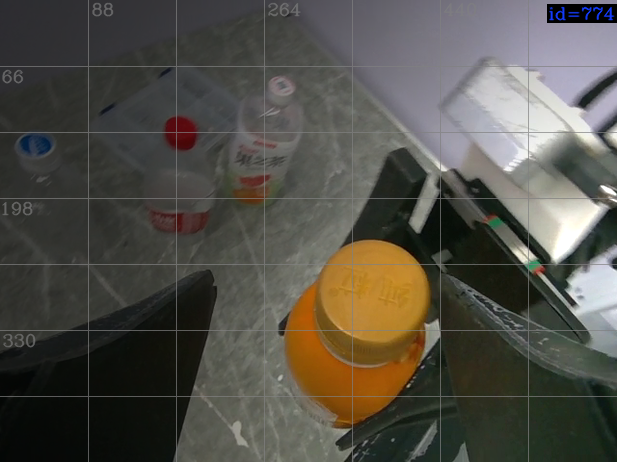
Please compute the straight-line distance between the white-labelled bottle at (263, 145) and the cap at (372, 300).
Somewhere around 410mm.
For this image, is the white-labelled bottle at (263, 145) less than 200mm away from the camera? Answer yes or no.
No
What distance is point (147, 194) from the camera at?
I'd say 503mm.
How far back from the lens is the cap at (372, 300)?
Estimated at 138mm.
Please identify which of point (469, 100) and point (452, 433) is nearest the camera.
Going with point (469, 100).
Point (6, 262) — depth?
I'd say 535mm.
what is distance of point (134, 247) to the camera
I'd say 585mm.
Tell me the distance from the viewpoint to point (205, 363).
About 541mm.
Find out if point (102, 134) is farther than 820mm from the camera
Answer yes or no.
No
